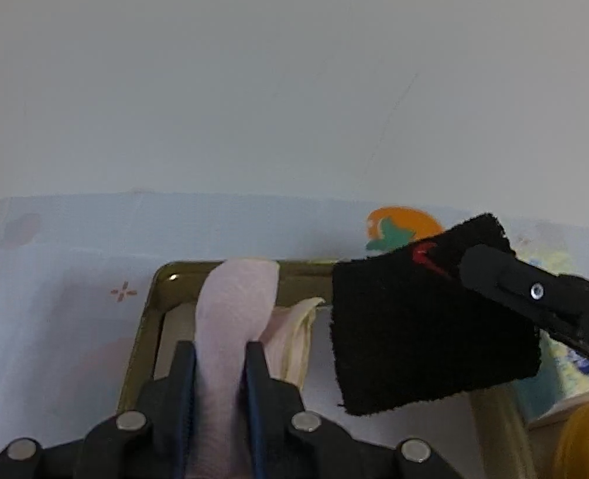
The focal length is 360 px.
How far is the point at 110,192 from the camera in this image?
341 mm

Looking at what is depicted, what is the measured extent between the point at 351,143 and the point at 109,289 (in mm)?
245

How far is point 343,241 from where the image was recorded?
309 millimetres

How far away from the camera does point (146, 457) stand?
0.198ft

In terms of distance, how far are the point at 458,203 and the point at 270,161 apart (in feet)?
0.698

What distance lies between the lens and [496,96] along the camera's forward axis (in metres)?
0.289

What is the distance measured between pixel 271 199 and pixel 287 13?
6.98 inches

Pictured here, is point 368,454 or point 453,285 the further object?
point 453,285

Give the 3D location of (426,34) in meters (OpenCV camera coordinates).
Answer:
(0.121, -0.172, 0.256)

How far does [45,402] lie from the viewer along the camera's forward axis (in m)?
0.162

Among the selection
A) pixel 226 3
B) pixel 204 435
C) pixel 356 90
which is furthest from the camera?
pixel 356 90

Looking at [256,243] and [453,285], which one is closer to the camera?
[453,285]

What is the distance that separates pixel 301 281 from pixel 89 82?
25.3cm

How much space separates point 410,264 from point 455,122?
22.5 centimetres

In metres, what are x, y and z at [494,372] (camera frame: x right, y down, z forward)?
(0.081, 0.048, 0.118)

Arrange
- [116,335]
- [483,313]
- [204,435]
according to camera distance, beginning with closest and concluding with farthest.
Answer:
[204,435], [483,313], [116,335]

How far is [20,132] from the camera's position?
0.281 meters

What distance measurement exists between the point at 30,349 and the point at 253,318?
181 mm

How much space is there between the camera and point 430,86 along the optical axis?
28.7 cm

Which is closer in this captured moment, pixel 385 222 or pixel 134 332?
pixel 134 332

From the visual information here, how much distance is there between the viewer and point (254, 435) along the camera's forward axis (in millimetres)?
74

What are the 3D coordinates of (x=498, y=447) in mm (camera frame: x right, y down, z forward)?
(119, 106, 149)

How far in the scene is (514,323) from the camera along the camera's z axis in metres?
0.119
